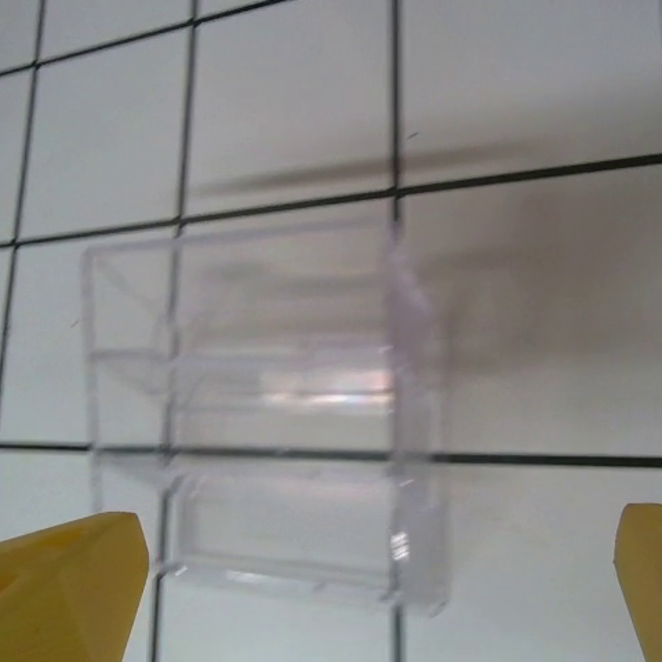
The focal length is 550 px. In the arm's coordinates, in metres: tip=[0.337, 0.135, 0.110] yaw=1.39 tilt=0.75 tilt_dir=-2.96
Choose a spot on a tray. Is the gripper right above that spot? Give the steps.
Tray: at (272, 415)
Spot straight below the gripper: (469, 498)
Gap right in the image: about -0.075 m
Gap up in the image: about 0.031 m
Image right, in the arm's axes = (cos(yaw), sin(yaw)) = (cos(1.39), sin(1.39)) = (0.180, 0.984)
Image up, in the arm's axes = (-sin(yaw), cos(yaw)) = (-0.984, 0.180)
Move = gap right * image right + gap up * image up = -0.075 * (0.180, 0.984) + 0.031 * (-0.984, 0.180) = (-0.044, -0.068) m
Goal = tip + move = (0.337, 0.135) + (-0.044, -0.068) = (0.293, 0.067) m
Distance to move = sqrt((-0.044)^2 + (-0.068)^2) = 0.081 m
Lined up (within 0.02 m)? 0.081 >= 0.02, so no
